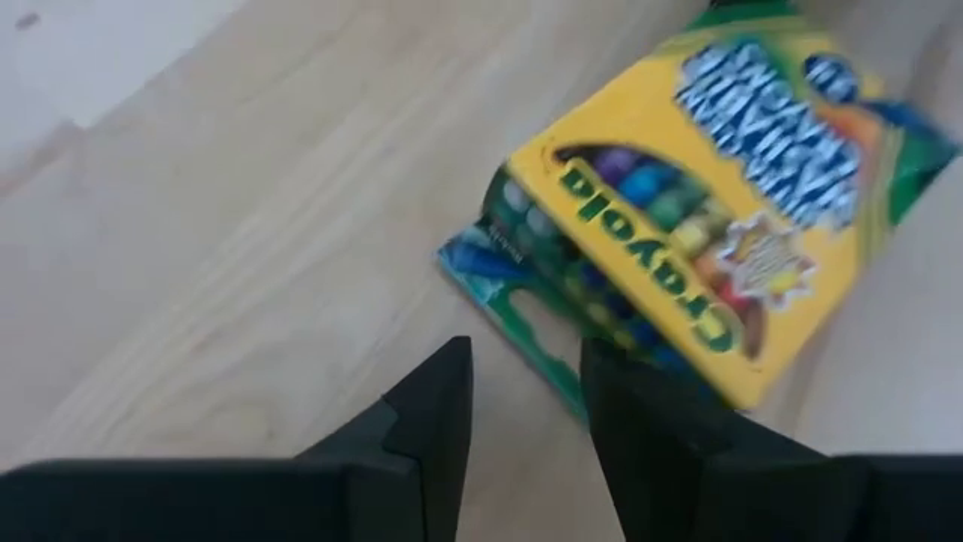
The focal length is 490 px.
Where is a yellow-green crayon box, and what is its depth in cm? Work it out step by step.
Pixel: (713, 193)
Edge pixels: (604, 87), (844, 292)
Span in pixels = √((844 - 604)² + (292 - 87)²) = 316 px
Real span ≈ 7.3 cm
Distance = focal length × real span / span in pixels = 490 × 7.3 / 316 = 11.3 cm
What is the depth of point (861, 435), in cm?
13.0
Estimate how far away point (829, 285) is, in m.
0.109
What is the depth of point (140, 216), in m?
0.124
